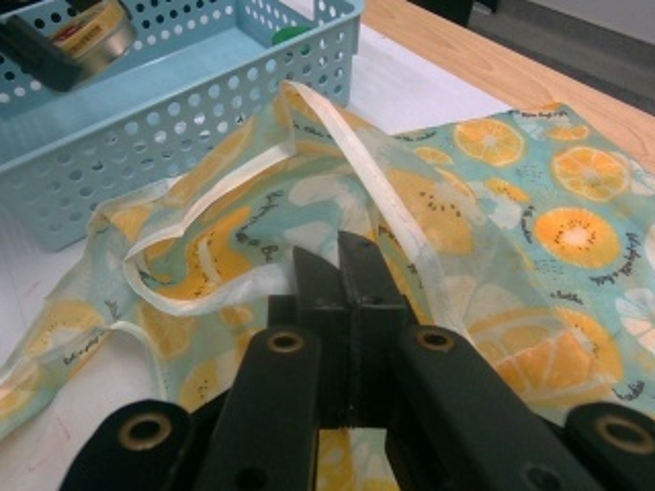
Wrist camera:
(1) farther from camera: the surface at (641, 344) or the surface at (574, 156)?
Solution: surface at (574, 156)
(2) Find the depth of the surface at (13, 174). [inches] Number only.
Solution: 9.7
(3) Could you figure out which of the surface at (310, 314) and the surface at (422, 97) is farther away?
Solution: surface at (422, 97)
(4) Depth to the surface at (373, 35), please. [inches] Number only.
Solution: 18.3
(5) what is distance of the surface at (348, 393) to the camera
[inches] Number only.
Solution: 3.3
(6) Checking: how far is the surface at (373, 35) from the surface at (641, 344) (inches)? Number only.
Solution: 14.4
